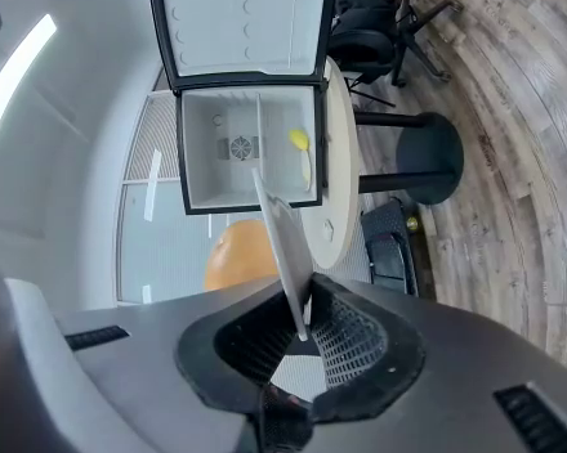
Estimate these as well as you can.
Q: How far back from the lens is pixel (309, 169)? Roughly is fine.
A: It's 59 cm away.
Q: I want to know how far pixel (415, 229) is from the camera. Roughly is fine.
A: The camera is 106 cm from pixel (415, 229).
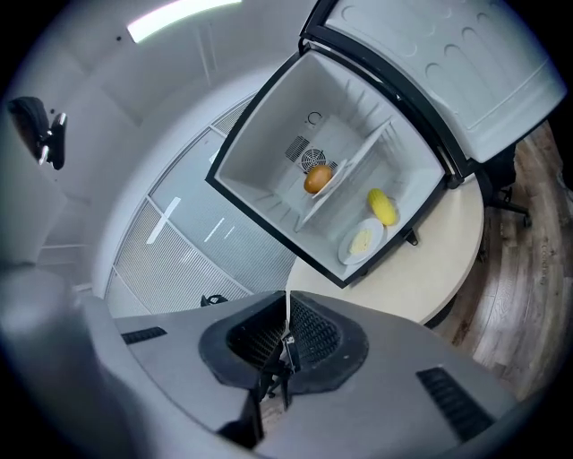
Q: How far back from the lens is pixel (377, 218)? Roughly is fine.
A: It's 32 cm away.
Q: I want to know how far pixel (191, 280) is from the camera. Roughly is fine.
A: The camera is 114 cm from pixel (191, 280).
